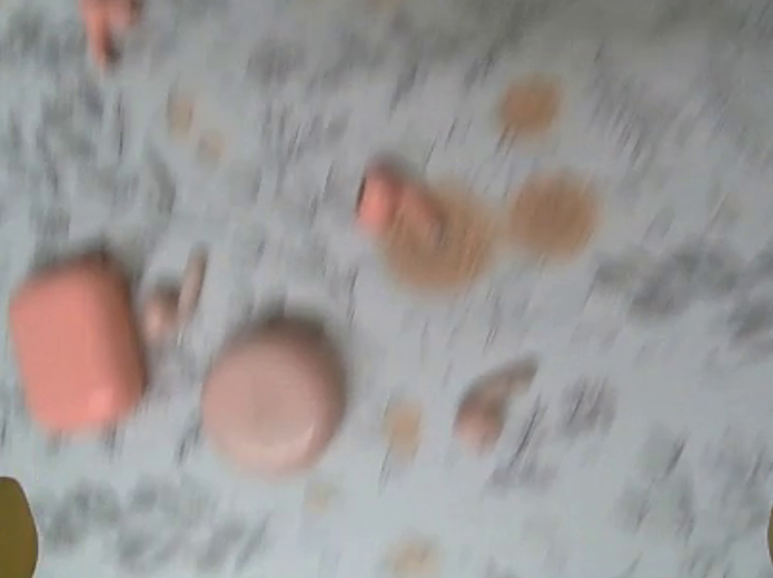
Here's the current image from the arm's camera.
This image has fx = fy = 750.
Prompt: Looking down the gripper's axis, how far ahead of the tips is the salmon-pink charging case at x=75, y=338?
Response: 153mm

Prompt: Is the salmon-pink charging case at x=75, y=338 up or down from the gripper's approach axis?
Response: down

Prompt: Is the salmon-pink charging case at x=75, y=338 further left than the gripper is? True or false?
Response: true

